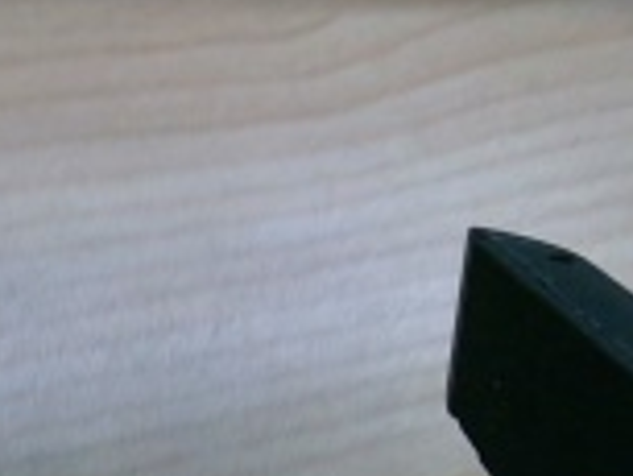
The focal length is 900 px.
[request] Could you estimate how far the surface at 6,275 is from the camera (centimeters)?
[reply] 13.4 centimeters
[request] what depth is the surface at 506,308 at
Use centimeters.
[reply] 9.7 centimeters
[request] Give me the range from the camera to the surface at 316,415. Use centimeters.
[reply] 14.0 centimeters
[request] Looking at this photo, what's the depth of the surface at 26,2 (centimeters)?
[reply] 16.0 centimeters
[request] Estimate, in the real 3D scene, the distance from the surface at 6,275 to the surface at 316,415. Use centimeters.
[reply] 5.3 centimeters
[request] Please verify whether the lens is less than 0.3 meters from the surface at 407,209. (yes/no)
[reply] yes
